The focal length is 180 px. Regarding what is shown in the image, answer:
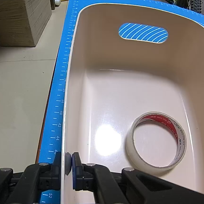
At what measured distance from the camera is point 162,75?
30.9 cm

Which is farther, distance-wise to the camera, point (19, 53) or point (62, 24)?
point (62, 24)

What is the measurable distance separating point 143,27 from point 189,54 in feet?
0.545

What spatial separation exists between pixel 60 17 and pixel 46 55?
1.307 ft

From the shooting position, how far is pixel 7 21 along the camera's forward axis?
0.780 m

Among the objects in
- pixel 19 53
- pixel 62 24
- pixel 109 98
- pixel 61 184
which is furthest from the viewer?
pixel 62 24

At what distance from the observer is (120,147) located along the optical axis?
0.234 metres

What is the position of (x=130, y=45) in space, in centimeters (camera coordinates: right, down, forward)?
(4.8, -9.0, 27.5)

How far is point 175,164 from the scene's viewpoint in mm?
214

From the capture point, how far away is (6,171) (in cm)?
7.5

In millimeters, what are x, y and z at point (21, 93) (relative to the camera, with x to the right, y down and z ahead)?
(-377, -47, 776)

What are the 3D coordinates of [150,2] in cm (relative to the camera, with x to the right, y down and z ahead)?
(16.3, -30.4, 47.3)

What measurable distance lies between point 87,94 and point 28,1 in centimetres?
73.4

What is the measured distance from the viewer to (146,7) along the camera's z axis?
0.223 m

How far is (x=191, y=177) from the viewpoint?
0.220 m

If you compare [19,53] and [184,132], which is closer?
[184,132]

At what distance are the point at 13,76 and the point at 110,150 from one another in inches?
30.63

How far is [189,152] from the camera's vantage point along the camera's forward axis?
24.0cm

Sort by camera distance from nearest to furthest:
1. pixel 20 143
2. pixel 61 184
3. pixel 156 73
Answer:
pixel 61 184 < pixel 156 73 < pixel 20 143

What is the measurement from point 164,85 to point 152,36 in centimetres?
13.9

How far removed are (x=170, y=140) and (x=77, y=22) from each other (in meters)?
0.204

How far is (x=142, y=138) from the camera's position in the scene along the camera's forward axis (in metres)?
0.245

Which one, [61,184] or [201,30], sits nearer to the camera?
[61,184]
